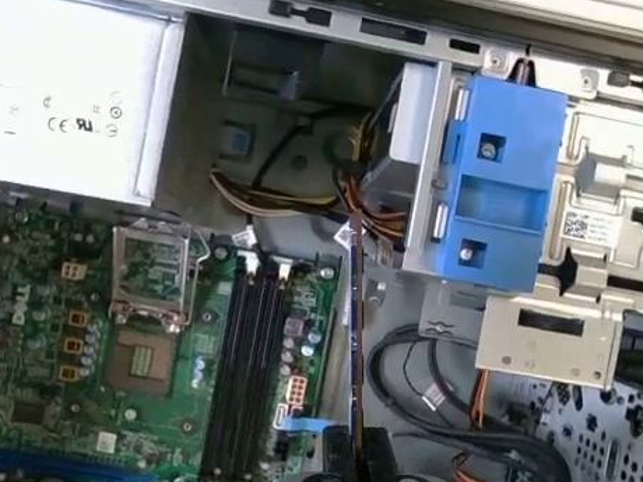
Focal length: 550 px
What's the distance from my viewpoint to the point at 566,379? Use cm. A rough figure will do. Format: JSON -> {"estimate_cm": 23}
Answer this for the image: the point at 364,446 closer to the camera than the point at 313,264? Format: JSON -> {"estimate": true}
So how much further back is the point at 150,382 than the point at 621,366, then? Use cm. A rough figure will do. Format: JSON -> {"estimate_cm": 9}
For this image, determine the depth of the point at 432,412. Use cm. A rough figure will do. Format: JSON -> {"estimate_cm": 38}
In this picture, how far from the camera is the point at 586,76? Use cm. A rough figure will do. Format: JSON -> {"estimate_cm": 23}
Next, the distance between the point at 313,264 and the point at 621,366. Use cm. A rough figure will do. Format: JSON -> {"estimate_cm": 19}
